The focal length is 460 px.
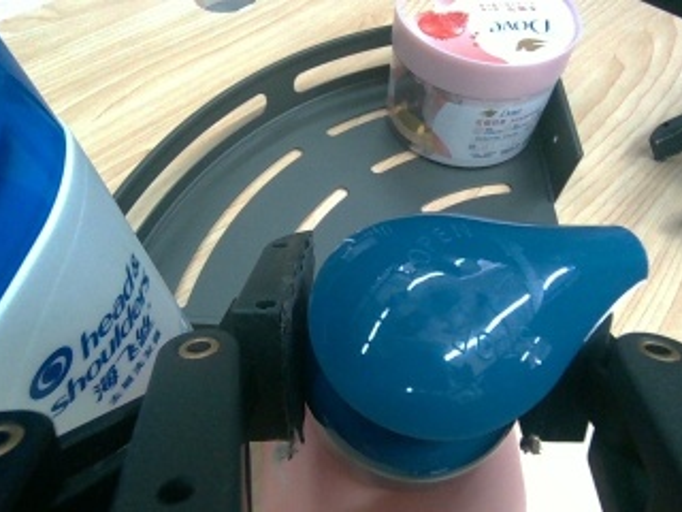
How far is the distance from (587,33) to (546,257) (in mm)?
361

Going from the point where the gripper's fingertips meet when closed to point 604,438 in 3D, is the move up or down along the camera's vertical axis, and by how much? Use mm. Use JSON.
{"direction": "down", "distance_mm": 22}

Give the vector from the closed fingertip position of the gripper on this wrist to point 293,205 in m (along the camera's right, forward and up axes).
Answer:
(-0.040, 0.142, 0.035)

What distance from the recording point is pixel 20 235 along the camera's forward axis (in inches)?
2.72

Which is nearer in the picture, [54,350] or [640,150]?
[54,350]

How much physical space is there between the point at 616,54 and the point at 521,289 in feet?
1.163

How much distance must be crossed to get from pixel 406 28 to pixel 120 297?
19.5 cm

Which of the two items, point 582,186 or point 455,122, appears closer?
point 455,122

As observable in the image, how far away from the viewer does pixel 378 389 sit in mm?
72

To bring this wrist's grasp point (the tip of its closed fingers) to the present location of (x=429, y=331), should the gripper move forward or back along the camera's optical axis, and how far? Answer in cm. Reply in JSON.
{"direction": "back", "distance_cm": 4.0}

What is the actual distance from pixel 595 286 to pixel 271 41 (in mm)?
323

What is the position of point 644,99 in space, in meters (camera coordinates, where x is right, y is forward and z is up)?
(0.211, 0.311, 0.109)

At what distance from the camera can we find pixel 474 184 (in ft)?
0.867

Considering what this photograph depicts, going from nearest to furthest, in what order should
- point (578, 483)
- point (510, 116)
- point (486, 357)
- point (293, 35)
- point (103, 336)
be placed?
point (486, 357) → point (103, 336) → point (578, 483) → point (510, 116) → point (293, 35)

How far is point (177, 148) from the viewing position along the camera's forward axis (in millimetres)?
236

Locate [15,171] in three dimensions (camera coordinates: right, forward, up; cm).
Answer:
(-4.6, 6.7, 1.2)

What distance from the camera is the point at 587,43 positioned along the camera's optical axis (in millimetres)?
346

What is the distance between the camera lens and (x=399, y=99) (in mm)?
260

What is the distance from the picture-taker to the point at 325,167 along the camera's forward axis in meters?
0.270

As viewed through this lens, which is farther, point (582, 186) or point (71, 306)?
point (582, 186)

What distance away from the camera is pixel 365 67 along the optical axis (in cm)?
31.6

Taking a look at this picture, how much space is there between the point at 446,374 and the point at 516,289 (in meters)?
0.019

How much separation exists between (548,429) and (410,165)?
0.208 m

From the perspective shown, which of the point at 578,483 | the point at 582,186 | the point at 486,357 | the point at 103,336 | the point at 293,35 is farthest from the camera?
the point at 293,35

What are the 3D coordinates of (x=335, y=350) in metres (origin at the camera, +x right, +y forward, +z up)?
(-0.001, 0.076, -0.016)

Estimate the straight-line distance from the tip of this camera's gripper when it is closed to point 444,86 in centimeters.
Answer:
15.1

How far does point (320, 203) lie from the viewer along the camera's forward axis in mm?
256
